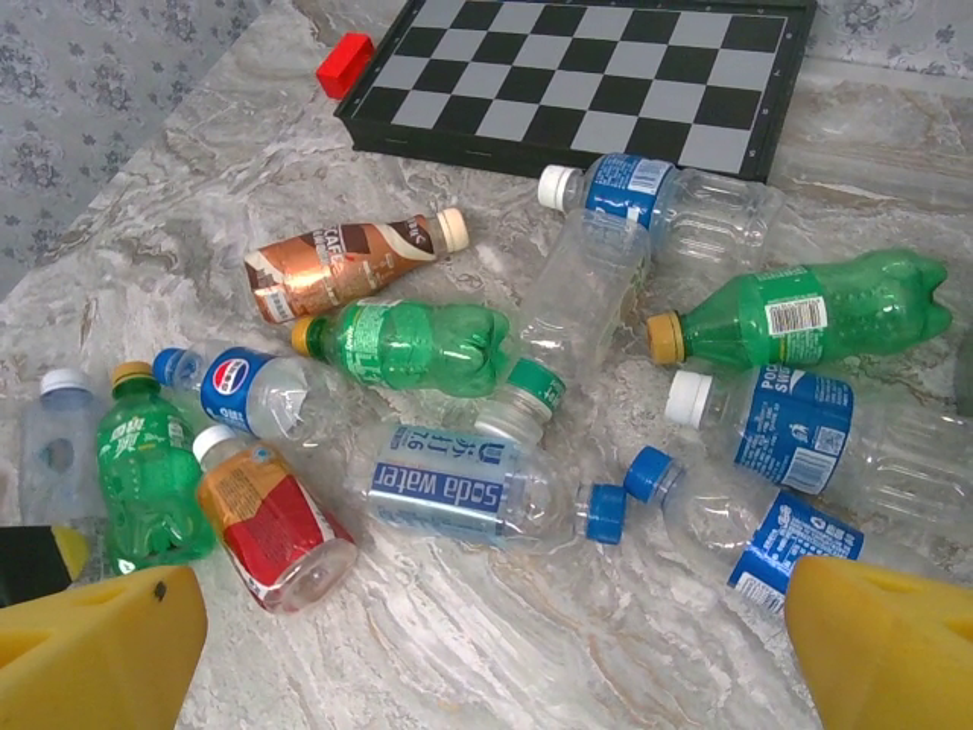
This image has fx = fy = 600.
Question: Taking the green bottle at (867, 304) as zero, is the gripper's sideways error toward the camera's right or left?
Answer: left

Question: If the image were flipped left-to-right, on which side of the green bottle at (867, 304) would the white bottle cap at (690, 387) be, right or left?
Answer: right

